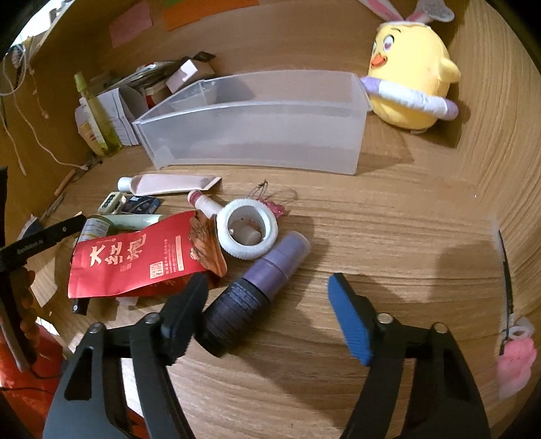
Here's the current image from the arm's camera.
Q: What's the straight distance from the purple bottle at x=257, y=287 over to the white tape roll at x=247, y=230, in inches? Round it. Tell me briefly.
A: They're about 2 inches apart.
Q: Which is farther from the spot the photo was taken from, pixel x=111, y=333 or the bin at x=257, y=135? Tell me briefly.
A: The bin at x=257, y=135 is more distant.
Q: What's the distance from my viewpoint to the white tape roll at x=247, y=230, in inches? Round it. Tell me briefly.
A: It's roughly 6 inches from the lens.
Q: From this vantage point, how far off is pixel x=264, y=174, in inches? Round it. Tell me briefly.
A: That's 8 inches.
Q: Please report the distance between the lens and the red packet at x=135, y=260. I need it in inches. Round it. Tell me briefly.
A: It's 5 inches away.
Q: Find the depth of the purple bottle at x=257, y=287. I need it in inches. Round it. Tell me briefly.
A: 4 inches or so.
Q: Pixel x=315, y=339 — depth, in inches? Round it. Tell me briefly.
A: I'd estimate 4 inches.
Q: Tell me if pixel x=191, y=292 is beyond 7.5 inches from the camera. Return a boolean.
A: False
